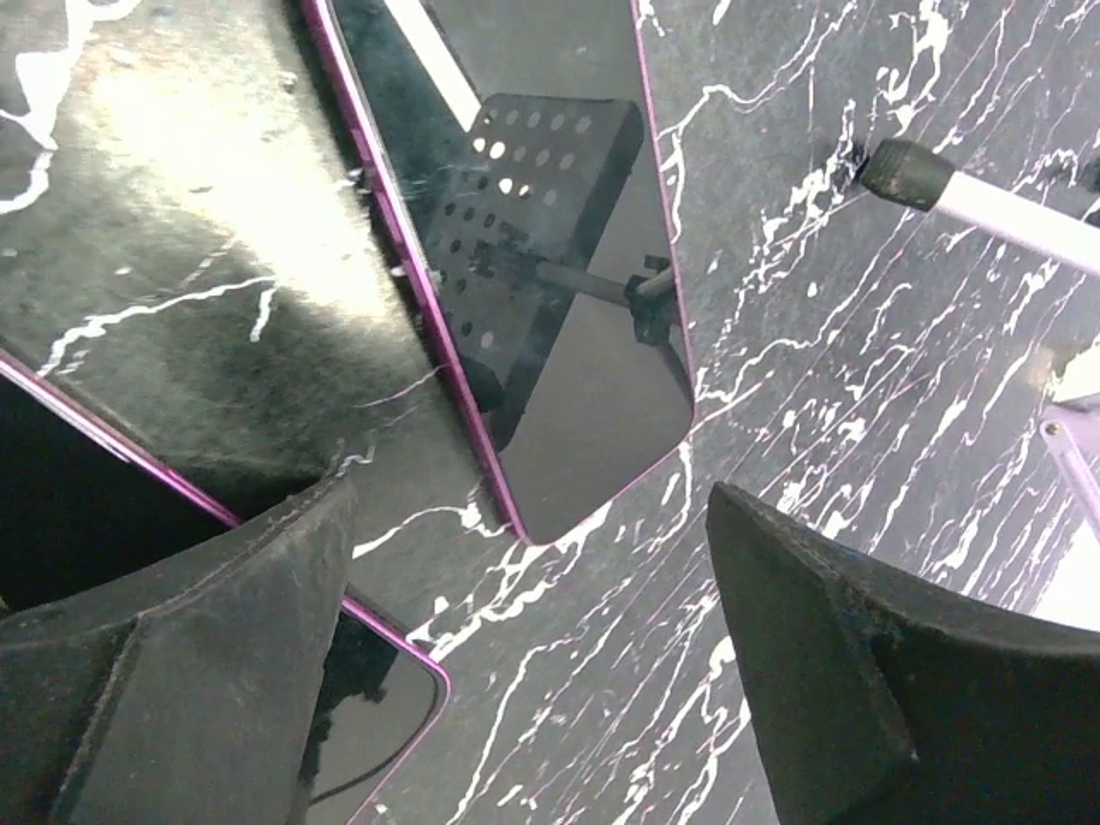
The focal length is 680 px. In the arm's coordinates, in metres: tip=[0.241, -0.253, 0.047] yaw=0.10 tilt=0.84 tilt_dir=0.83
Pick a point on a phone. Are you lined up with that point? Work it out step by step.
Phone: at (550, 310)
Going straight down, the gripper lands at: (460, 461)
Error right in the image ≈ 0.027 m
Error up in the image ≈ 0.036 m
Image right, in the arm's axes = (cos(yaw), sin(yaw)) = (cos(0.10), sin(0.10)) = (0.995, 0.100)
Image up, in the arm's axes = (-sin(yaw), cos(yaw)) = (-0.100, 0.995)
Move = error right × image right + error up × image up = 0.027 × (0.995, 0.100) + 0.036 × (-0.100, 0.995) = (0.023, 0.039) m
New position = tip + move = (0.241, -0.253) + (0.023, 0.039) = (0.264, -0.214) m
Distance to move = √(0.023² + 0.039²) = 0.045 m
Lined up (within 0.02 m)? 0.045 ≥ 0.02, so no
